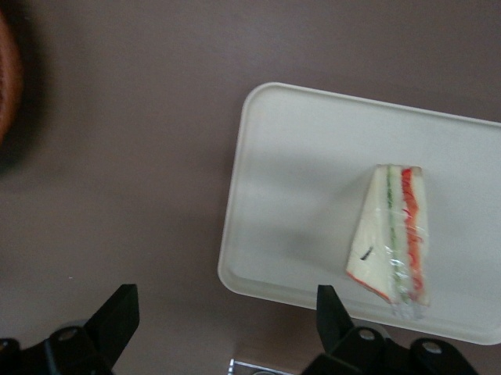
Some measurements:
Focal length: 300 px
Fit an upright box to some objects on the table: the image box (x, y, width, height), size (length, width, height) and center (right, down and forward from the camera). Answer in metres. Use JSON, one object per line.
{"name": "clear plastic object", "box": [347, 165, 83, 154], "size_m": [0.137, 0.055, 0.094], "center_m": [0.146, 0.048, 0.313]}

